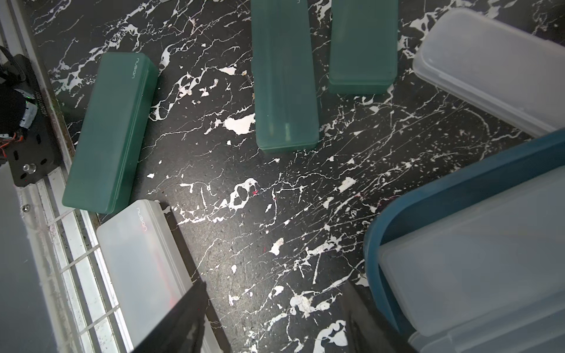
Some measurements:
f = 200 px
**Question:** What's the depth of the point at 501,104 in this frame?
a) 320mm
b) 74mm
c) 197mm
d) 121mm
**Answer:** c) 197mm

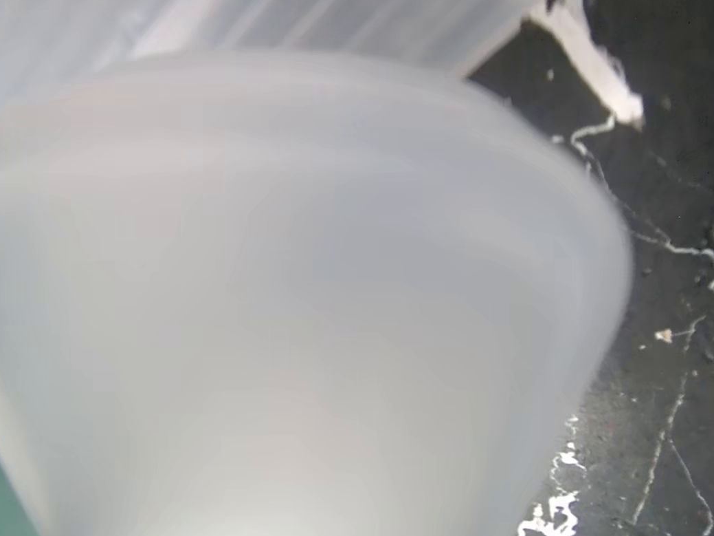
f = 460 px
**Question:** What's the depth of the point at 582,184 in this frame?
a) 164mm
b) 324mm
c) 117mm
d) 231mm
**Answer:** a) 164mm

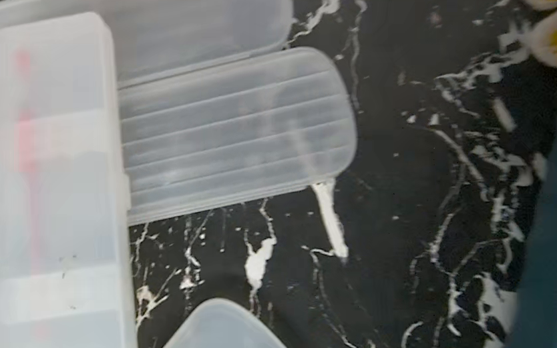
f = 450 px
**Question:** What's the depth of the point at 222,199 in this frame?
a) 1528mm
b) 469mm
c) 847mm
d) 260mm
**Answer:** d) 260mm

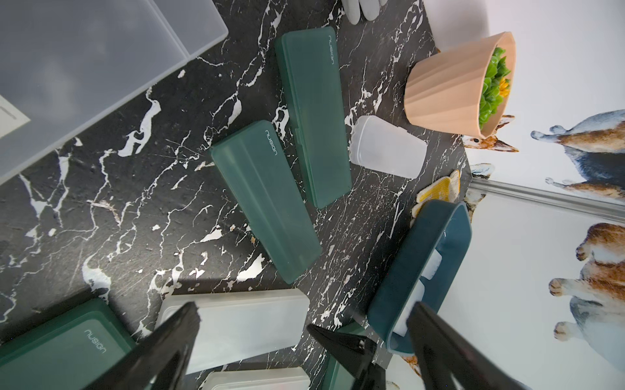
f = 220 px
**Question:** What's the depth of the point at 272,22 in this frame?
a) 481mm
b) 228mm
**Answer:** b) 228mm

